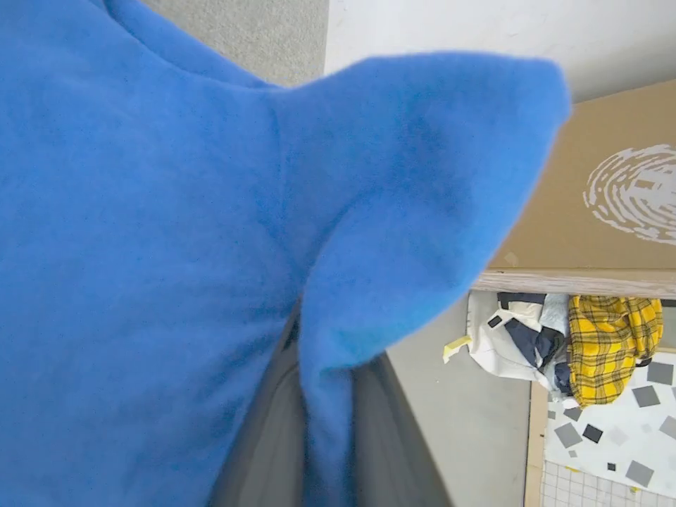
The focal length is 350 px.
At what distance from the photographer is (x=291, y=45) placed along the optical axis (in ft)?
0.709

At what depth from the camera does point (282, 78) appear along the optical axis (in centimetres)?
21.0

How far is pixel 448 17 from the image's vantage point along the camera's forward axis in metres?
0.397

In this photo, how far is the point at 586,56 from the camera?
1.355 feet

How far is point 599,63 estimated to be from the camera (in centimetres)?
41.7

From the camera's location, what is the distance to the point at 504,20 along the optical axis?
15.38 inches

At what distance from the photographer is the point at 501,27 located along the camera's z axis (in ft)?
1.307

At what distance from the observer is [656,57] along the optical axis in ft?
1.297

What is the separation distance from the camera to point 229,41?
176 millimetres
